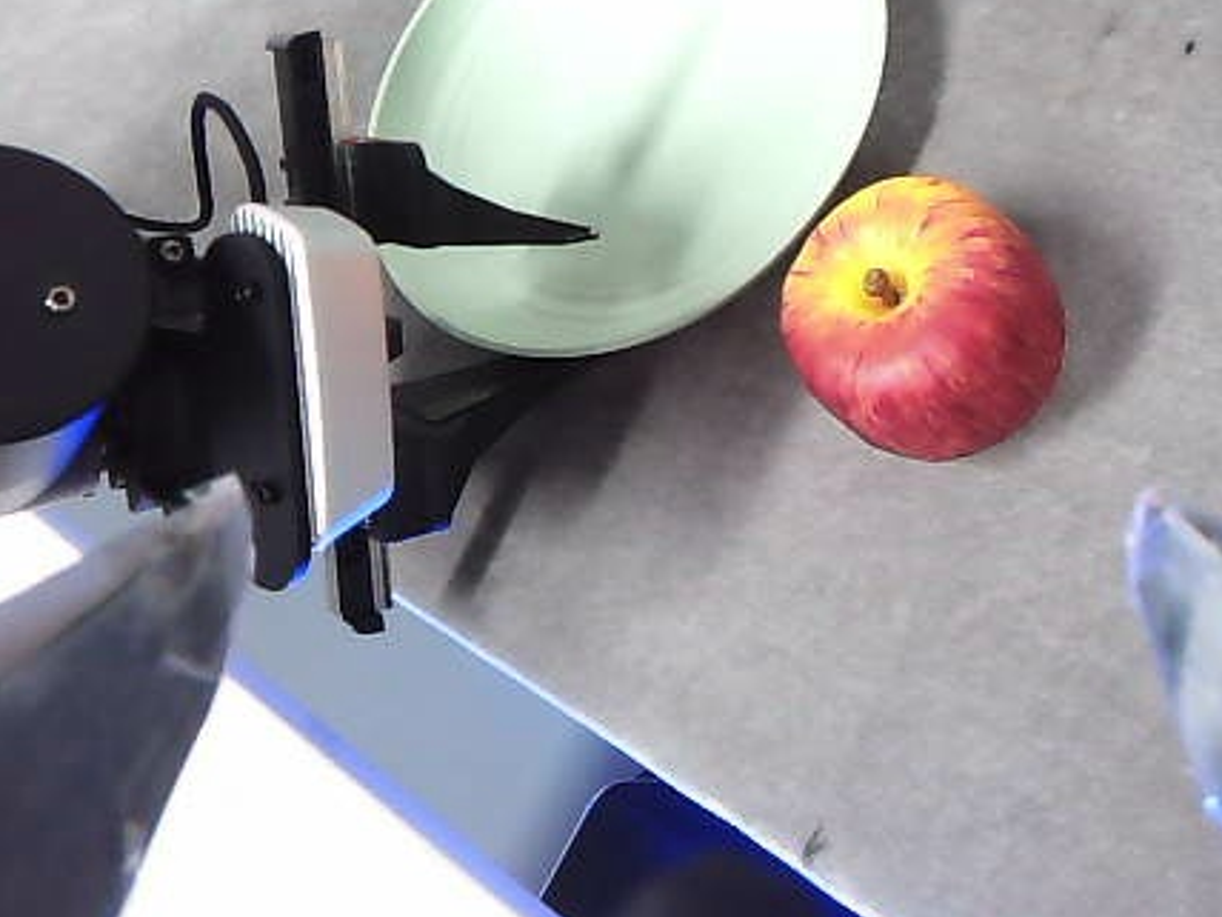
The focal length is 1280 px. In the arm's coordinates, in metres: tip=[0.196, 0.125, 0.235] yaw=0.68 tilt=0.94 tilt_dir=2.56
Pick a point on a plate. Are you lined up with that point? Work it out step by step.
Plate: pixel (655, 84)
Spot straight below the gripper: (1041, 803)
Error right in the image ≈ -0.107 m
Error up in the image ≈ 0.245 m
Image right, in the arm's axes = (cos(yaw), sin(yaw)) = (cos(0.68), sin(0.68)) = (0.778, 0.629)
Image up, in the arm's axes = (-sin(yaw), cos(yaw)) = (-0.629, 0.778)
Move = error right * image right + error up * image up = -0.107 * (0.778, 0.629) + 0.245 * (-0.629, 0.778) = (-0.237, 0.123) m
Target = tip + move = (0.196, 0.125) + (-0.237, 0.123) = (-0.041, 0.248) m
Length of the move = sqrt((-0.237)^2 + 0.123^2) = 0.267 m
Lined up (within 0.02 m)? 0.267 >= 0.02, so no
